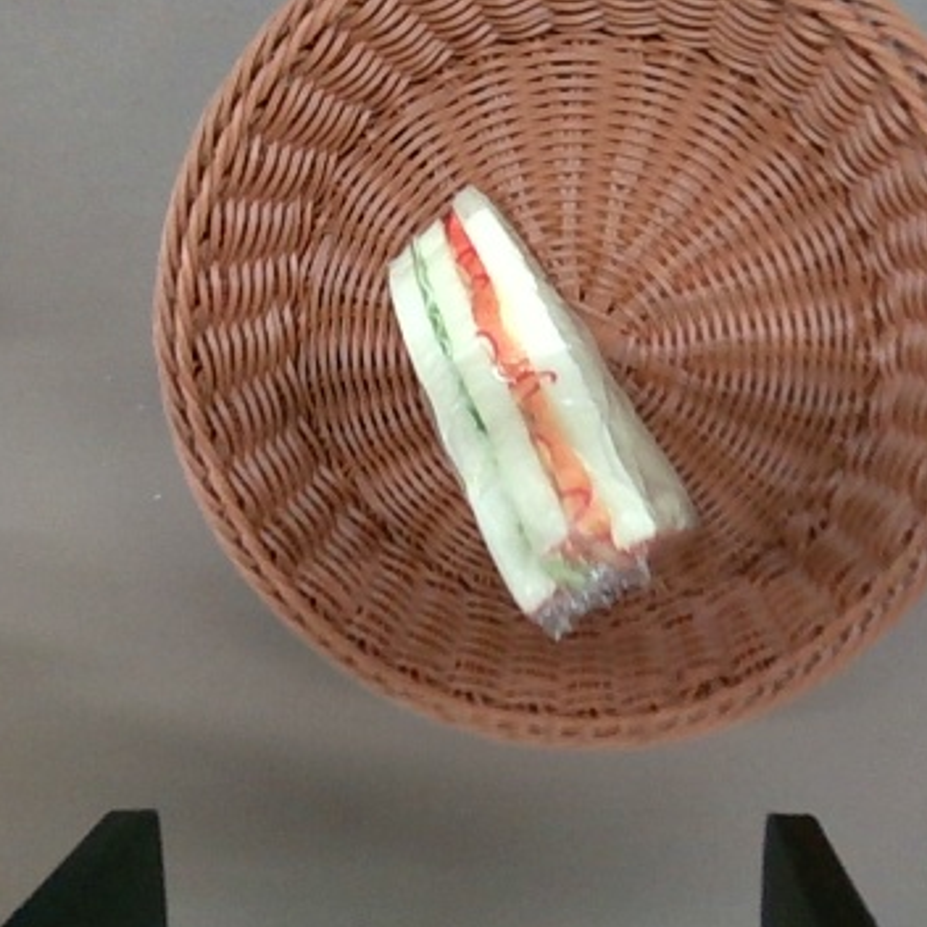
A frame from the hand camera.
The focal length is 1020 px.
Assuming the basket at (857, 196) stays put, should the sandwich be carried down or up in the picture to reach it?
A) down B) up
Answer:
B
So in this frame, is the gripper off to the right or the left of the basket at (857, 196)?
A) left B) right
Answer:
A
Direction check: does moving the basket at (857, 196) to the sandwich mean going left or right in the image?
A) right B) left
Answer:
B
